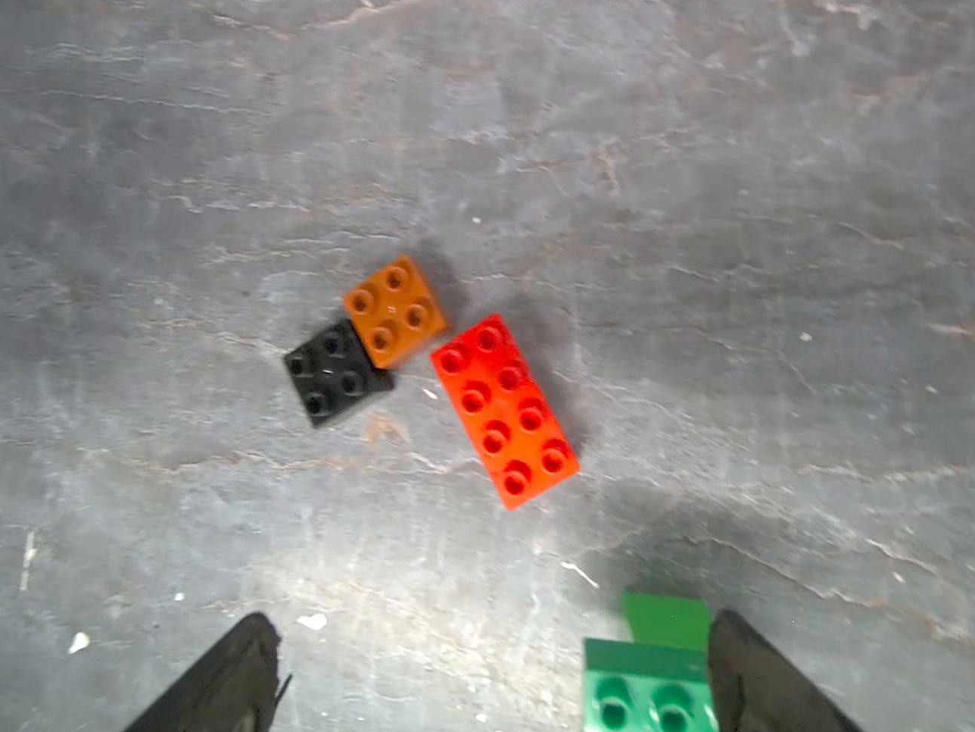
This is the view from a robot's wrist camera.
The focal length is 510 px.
the orange square brick @ [394, 308] less than 7 centimetres from the end effector fingertips
Nope.
Fingertips: closer than 7.4 centimetres to the small black square lego brick @ [333, 374]?
Nope.
